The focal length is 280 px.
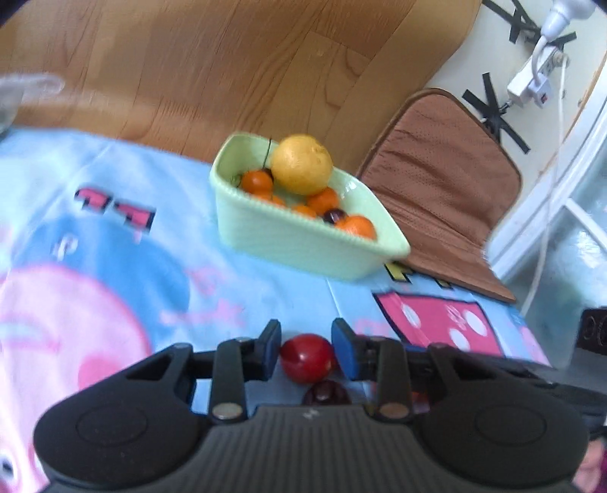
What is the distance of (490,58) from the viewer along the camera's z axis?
0.29 meters

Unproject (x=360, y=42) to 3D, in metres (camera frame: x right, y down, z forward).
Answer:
(0.061, -0.269, 0.267)

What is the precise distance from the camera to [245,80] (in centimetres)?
29.4

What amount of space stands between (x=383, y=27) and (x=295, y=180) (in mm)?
230

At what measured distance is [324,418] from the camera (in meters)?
0.06

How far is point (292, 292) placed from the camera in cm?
21.0

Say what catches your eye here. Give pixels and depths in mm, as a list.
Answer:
- red tomato [307,358]: 138 mm
- green basket [304,243]: 202 mm

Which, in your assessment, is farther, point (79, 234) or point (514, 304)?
point (514, 304)

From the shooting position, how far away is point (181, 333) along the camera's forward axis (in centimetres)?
14.3

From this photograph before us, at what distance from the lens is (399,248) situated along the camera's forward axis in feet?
0.76

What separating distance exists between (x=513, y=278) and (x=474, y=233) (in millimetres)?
182

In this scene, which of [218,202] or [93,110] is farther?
[93,110]

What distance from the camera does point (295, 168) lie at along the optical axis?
0.27m

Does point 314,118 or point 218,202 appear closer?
point 218,202

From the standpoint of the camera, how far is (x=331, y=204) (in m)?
0.32

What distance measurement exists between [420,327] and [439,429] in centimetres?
21.8

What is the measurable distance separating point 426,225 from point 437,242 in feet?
0.12

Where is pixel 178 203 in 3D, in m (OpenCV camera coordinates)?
(-0.116, -0.051, 0.226)
